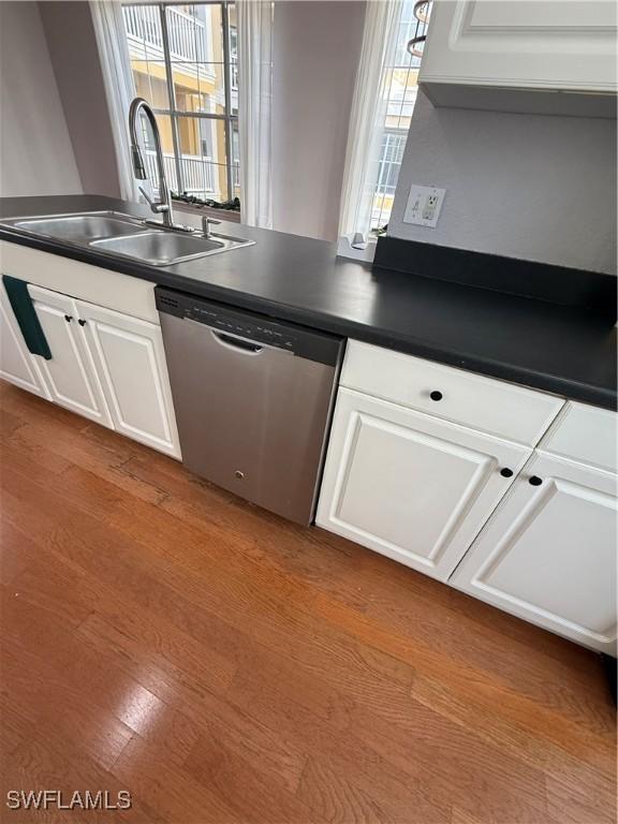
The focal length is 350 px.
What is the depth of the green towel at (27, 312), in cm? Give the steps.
Edge pixels: (12, 277), (41, 357)
Actual size ≈ 34.0 cm
Size in the image = √((41 − 12)² + (357 − 277)²) = 85 px
Depth = focal length × actual size ÷ size in the image = 350 × 34.0 ÷ 85 = 140.0 cm
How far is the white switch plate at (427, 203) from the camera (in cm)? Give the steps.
Edge pixels: (429, 186), (418, 226)
Actual size ≈ 13.6 cm
Size in the image = √((429 − 418)² + (226 − 186)²) = 41 px
Depth = focal length × actual size ÷ size in the image = 350 × 13.6 ÷ 41 = 116.1 cm
